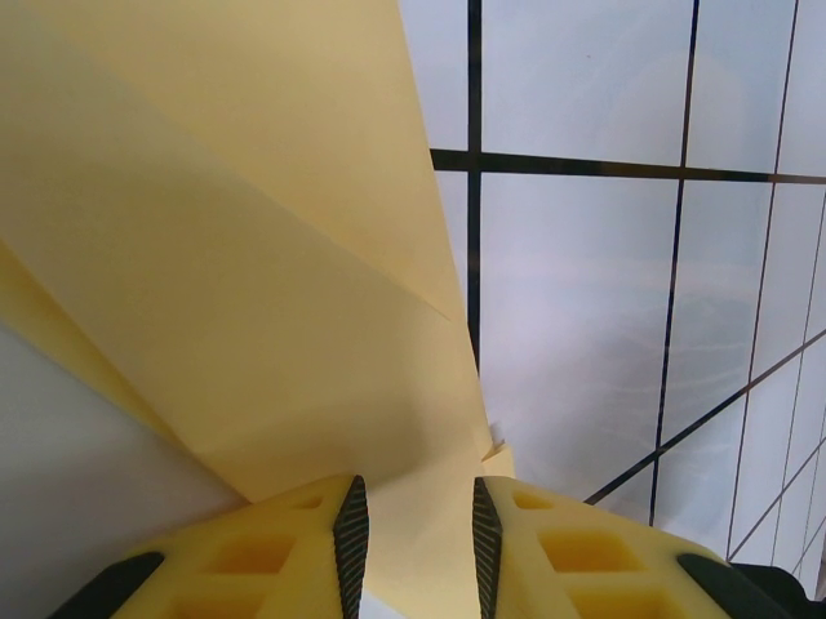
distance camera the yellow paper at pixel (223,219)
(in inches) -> 2.8 in
